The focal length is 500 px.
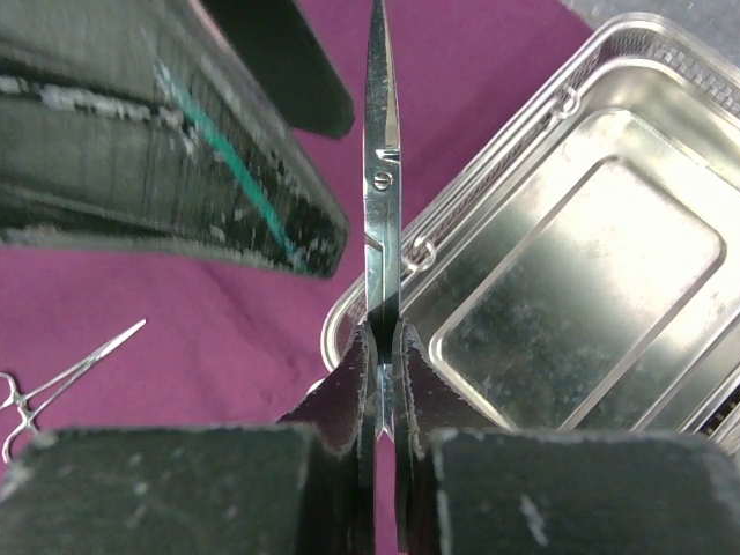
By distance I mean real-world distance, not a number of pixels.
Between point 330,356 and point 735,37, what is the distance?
0.329m

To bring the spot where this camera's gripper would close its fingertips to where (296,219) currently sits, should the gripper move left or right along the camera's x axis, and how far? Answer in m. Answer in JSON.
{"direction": "left", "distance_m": 0.018}

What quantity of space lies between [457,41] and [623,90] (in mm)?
116

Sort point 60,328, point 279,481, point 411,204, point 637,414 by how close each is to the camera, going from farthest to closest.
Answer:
point 60,328
point 411,204
point 637,414
point 279,481

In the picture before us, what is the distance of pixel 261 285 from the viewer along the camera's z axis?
331mm

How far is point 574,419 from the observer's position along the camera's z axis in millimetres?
283

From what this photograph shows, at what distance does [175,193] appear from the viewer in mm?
82

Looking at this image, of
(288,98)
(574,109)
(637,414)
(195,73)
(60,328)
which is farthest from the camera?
(60,328)

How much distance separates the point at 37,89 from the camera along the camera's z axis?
0.232ft

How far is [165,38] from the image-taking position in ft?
0.227

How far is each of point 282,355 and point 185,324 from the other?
0.070 m

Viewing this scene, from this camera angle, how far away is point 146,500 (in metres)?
0.032

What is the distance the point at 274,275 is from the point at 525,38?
232 millimetres

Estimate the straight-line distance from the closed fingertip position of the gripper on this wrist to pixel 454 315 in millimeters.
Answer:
160

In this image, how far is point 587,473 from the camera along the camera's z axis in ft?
0.102

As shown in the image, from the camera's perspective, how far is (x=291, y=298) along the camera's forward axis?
32.6 centimetres

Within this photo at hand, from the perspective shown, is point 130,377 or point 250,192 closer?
point 250,192

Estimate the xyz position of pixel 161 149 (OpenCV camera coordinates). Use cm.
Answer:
(-3.2, -1.9, 7.7)

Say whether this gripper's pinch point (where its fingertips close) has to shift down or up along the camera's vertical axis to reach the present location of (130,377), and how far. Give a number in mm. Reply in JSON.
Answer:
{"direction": "down", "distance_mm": 49}

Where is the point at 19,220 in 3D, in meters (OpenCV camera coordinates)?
(-0.053, -0.009, 0.077)

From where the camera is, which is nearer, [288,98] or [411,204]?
[288,98]

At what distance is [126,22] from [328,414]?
64 millimetres

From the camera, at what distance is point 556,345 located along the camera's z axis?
0.290m

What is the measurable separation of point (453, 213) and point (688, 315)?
0.156 m

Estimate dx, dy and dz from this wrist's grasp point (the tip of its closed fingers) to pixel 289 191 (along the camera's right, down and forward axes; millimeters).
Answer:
(-19, -32, -65)

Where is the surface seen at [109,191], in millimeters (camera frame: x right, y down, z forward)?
(-41, -14, 80)

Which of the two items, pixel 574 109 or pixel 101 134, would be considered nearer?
pixel 101 134
